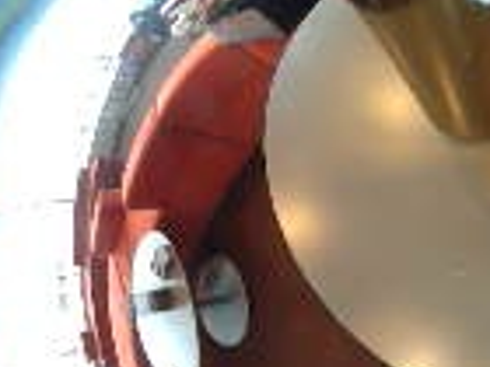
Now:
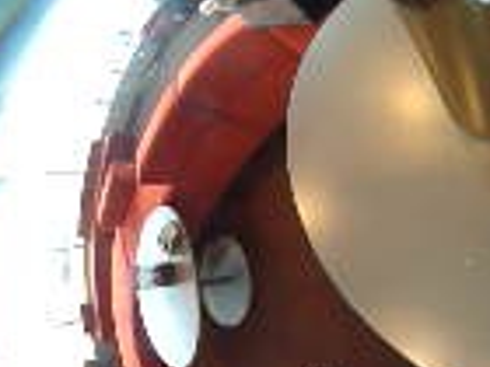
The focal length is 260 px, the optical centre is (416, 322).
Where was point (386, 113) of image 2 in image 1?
[366, 122]
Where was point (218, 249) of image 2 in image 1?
[213, 269]
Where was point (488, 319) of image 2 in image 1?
[488, 329]
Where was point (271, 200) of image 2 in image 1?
[261, 217]
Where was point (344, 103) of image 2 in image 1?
[322, 115]
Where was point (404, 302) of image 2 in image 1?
[400, 317]
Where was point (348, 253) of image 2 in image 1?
[338, 271]
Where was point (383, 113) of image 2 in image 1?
[362, 122]
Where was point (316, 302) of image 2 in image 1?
[314, 316]
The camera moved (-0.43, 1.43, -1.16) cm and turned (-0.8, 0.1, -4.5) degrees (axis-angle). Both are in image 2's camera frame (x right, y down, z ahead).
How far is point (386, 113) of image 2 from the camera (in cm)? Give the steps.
Match in image 1: (366, 122)
Lens distortion: too large to triangulate
Estimated depth ≈ 28.9 cm
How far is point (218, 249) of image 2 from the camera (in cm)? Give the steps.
Match in image 1: (213, 269)
Lens distortion: too large to triangulate
Estimated depth ≈ 141.9 cm
